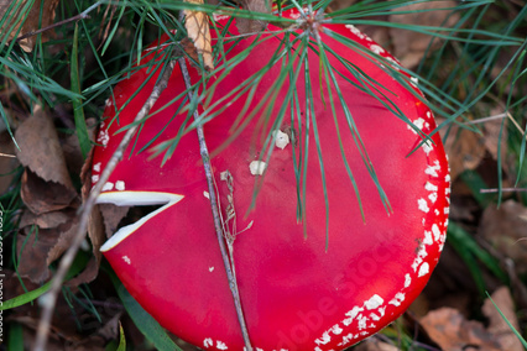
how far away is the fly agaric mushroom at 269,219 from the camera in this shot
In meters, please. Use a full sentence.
The z-distance from the camera to the fly agaric mushroom at 269,219 is 0.302 meters.
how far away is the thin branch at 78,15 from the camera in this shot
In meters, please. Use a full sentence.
The z-distance from the camera to the thin branch at 78,15 is 0.304 meters.
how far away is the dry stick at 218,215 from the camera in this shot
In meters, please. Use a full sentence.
The z-distance from the camera to the dry stick at 218,215 is 0.299 meters.
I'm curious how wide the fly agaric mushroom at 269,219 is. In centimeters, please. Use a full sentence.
In reality, the fly agaric mushroom at 269,219 is 13.7 centimeters wide.
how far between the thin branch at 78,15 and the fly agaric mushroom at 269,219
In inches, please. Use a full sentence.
Measured in 3D, the distance from the thin branch at 78,15 to the fly agaric mushroom at 269,219 is 4.2 inches.
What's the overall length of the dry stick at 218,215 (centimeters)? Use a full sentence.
From one end to the other, the dry stick at 218,215 is roughly 11.2 centimeters.
